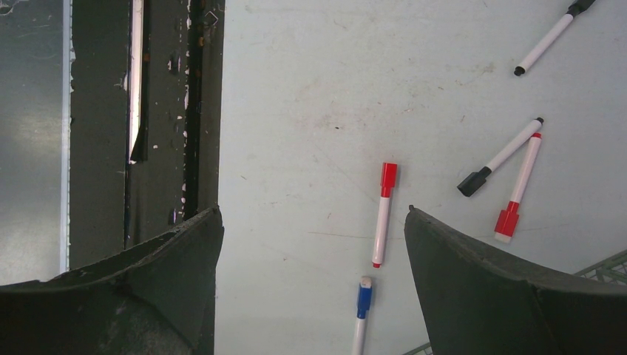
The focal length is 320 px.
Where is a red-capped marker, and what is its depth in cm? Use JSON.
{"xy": [388, 173], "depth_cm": 30.9}
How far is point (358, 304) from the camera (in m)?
0.316
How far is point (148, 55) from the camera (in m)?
0.320
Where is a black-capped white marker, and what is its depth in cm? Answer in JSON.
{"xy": [473, 181], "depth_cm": 30.9}
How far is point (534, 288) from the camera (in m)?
0.062
